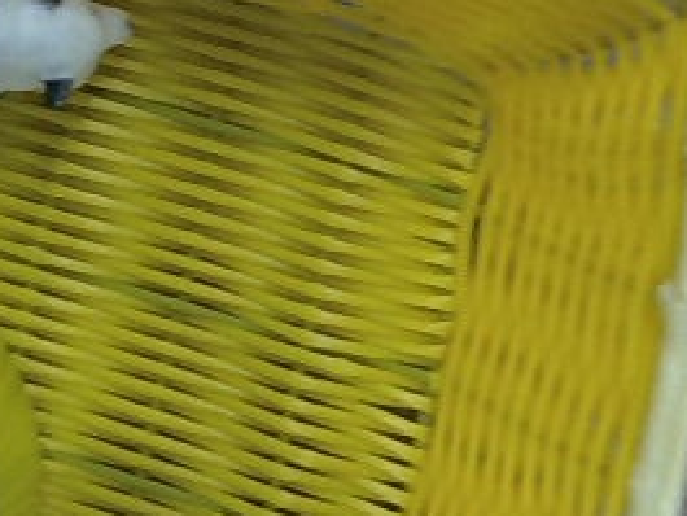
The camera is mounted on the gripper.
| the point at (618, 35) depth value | 24.9 cm |
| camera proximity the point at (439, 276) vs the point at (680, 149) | the point at (680, 149) |
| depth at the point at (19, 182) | 29.2 cm |
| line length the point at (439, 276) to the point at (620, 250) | 5.7 cm |
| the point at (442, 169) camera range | 29.1 cm |
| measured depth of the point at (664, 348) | 23.8 cm |
